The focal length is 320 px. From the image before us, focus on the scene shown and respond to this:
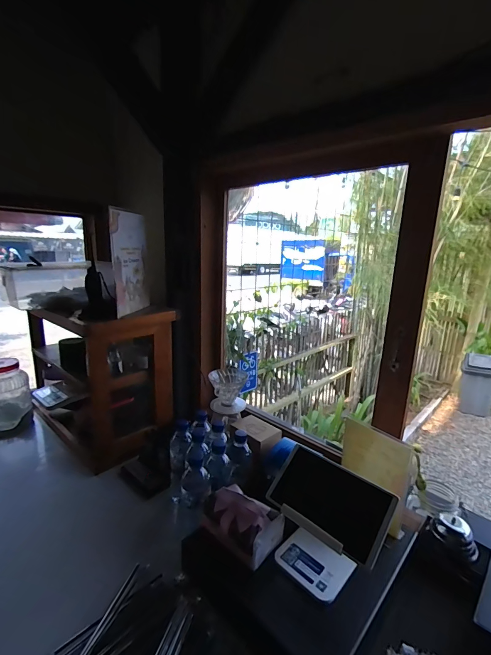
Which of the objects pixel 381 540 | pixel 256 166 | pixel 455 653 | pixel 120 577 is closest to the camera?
pixel 381 540

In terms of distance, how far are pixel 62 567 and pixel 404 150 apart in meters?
1.19

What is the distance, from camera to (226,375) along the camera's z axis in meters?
0.97

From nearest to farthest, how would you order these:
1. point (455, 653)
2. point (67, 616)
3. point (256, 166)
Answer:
point (455, 653), point (67, 616), point (256, 166)

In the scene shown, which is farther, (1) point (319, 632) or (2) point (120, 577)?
(2) point (120, 577)

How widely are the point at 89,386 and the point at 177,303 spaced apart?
1.275 ft

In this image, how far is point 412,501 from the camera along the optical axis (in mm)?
862

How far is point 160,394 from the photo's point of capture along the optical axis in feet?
3.57

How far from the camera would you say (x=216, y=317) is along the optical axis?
1.19 m

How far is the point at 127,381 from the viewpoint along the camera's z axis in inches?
39.39

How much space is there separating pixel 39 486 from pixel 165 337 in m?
0.53

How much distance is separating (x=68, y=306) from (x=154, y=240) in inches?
13.79

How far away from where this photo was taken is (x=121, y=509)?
83.6cm

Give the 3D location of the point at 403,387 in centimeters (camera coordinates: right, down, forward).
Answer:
(37.9, 14.5, 77.6)

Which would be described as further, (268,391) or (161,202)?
(268,391)

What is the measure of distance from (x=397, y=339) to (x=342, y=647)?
22.59 inches

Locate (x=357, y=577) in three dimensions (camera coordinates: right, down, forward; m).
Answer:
(0.200, 0.445, 0.577)

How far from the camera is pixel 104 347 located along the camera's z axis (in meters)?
0.89

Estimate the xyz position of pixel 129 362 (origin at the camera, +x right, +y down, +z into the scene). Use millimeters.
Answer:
(-383, 115, 1070)

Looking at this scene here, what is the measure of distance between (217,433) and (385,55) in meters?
0.90

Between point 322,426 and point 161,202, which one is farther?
point 322,426

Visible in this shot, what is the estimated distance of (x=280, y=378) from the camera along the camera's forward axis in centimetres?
275.0

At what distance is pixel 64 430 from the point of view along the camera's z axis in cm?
110.7
